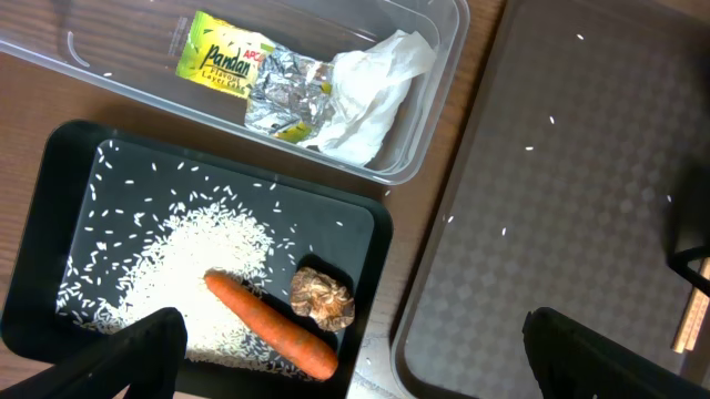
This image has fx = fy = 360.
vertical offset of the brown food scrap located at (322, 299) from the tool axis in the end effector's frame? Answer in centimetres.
The up/down move of the end effector in its own frame that lines it up with the brown food scrap located at (322, 299) is 13.7 cm down.
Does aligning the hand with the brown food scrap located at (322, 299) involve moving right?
no
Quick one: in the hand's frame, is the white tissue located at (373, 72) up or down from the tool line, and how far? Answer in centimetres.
In the tool frame, the vertical correction needed to align with the white tissue located at (373, 72) is 3.8 cm up.
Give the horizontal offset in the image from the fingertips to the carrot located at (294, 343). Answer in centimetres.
Roughly 5.3 cm left for the carrot located at (294, 343).
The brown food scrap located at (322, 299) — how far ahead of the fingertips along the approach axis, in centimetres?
16.5 cm in the pointing direction.
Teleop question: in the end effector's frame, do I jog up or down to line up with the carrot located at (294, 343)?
In gripper coordinates, pointing straight at the carrot located at (294, 343) requires the gripper to move down.
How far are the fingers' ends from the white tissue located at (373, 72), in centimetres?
The white tissue located at (373, 72) is 23.0 cm away.
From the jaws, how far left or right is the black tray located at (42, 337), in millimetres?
Looks like 258 mm left.
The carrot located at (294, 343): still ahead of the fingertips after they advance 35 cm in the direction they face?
no
